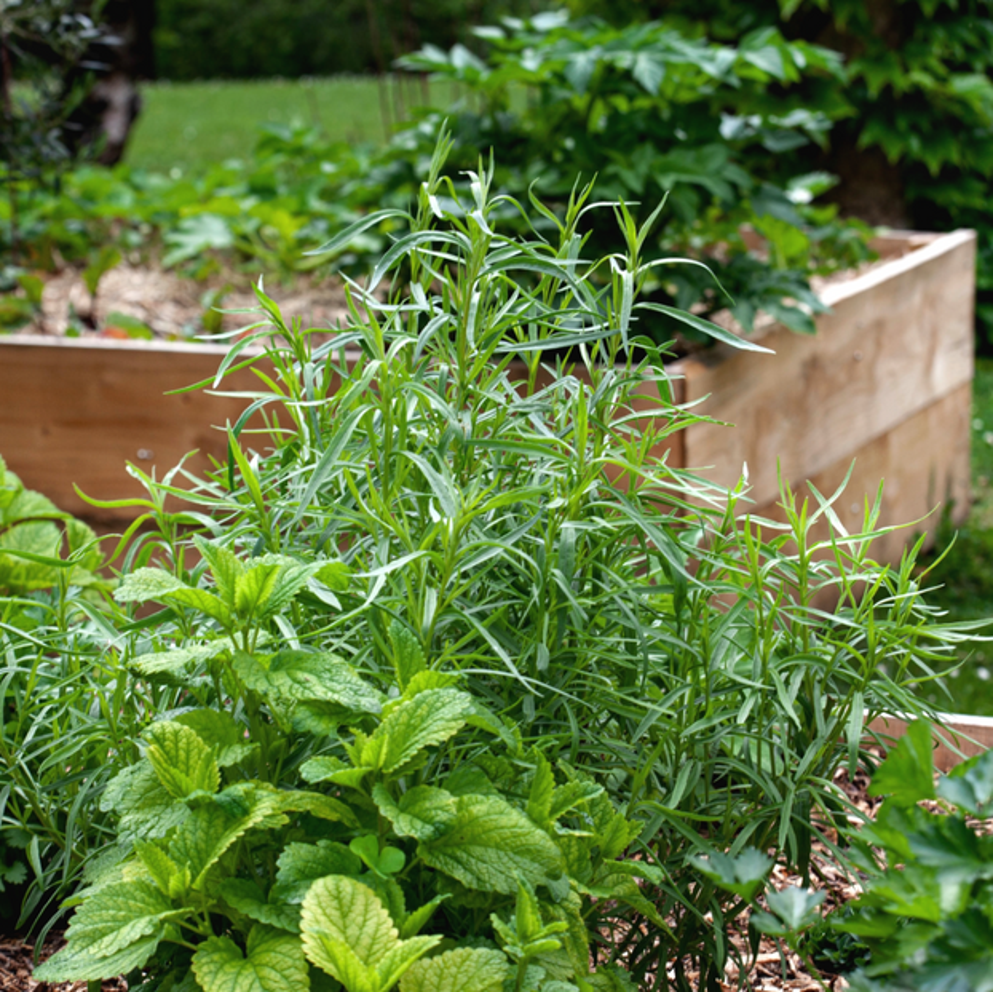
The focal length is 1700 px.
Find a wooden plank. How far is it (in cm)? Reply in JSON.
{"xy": [837, 372], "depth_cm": 246.5}
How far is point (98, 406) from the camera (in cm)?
227.3
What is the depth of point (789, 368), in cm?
232.3
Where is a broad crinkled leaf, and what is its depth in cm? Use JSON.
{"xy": [308, 679], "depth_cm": 113.5}
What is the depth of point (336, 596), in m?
1.235
